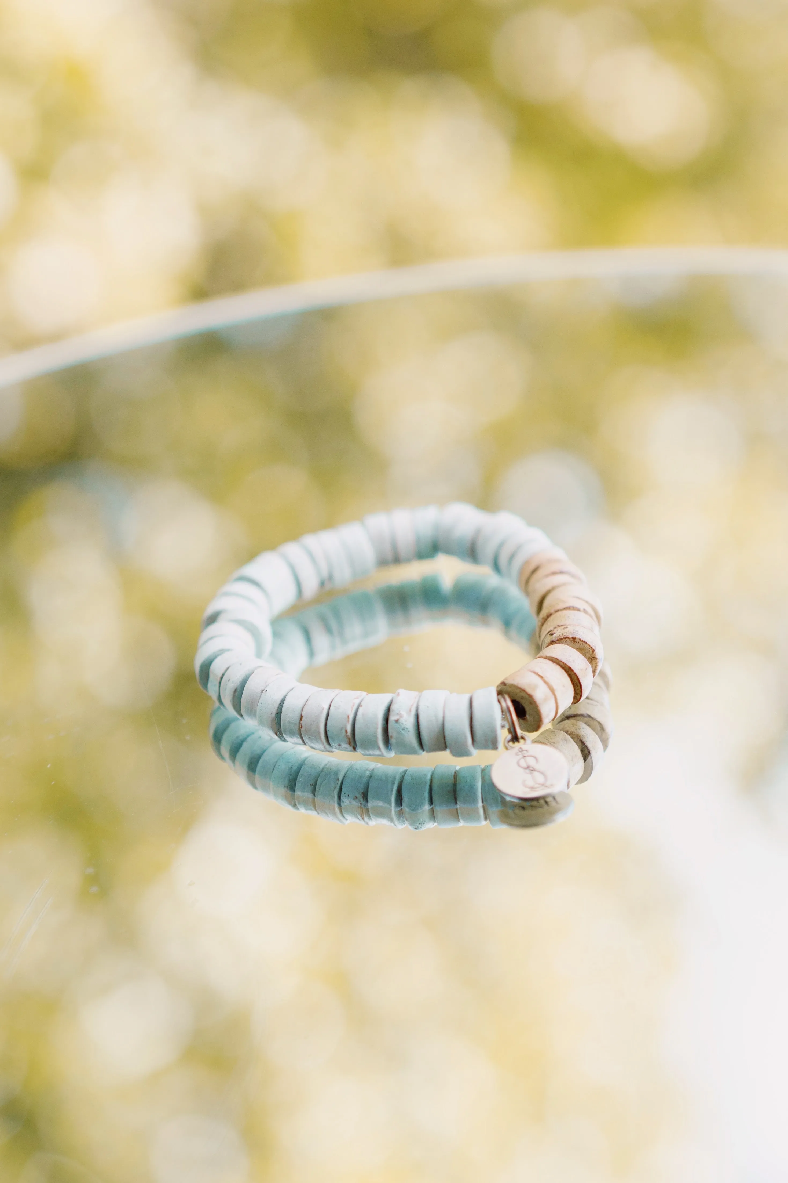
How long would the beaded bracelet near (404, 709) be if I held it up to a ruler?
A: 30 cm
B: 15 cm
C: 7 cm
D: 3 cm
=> C
